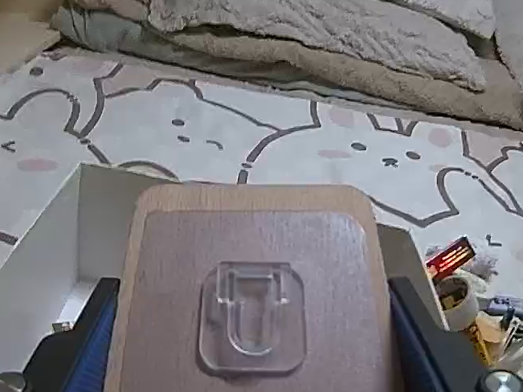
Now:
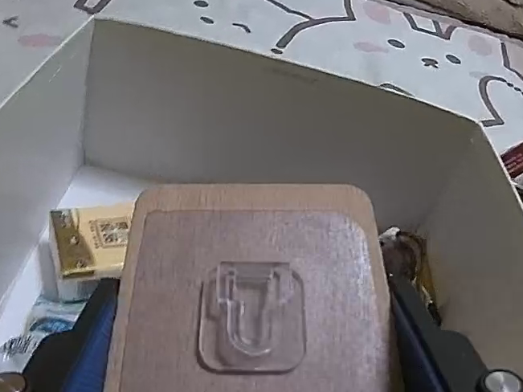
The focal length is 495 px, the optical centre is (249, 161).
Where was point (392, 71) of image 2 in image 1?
[353, 174]
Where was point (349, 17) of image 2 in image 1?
[315, 124]
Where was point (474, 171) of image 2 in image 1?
[406, 273]
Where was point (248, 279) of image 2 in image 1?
moved
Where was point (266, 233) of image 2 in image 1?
moved
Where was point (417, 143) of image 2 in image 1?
hidden
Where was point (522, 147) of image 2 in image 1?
[462, 241]
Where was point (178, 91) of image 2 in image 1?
hidden
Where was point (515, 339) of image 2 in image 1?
out of view
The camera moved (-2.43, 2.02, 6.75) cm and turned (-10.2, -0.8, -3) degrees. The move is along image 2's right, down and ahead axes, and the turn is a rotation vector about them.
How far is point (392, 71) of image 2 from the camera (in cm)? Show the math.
Same point in image 1: (353, 174)
Lens distortion: too large to triangulate
Depth ≈ 58.3 cm
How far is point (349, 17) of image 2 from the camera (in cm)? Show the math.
Same point in image 1: (315, 124)
Lens distortion: too large to triangulate
Depth ≈ 68.2 cm
